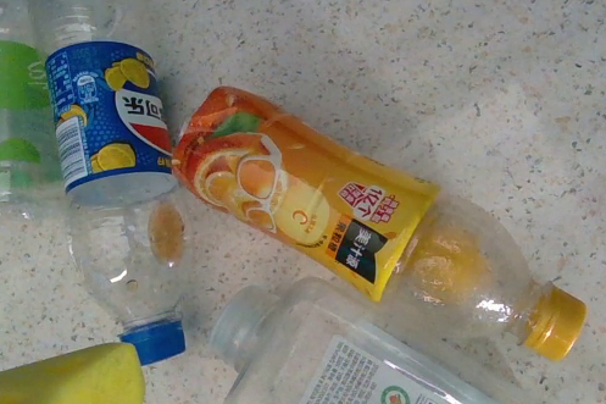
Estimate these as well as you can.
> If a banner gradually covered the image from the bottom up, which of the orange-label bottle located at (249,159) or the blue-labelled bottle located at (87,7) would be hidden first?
The orange-label bottle.
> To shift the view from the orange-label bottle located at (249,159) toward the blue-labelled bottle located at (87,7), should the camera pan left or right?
Left.
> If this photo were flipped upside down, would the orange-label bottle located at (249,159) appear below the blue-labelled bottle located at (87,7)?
No.
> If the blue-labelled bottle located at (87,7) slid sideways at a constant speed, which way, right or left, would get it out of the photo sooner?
Left.
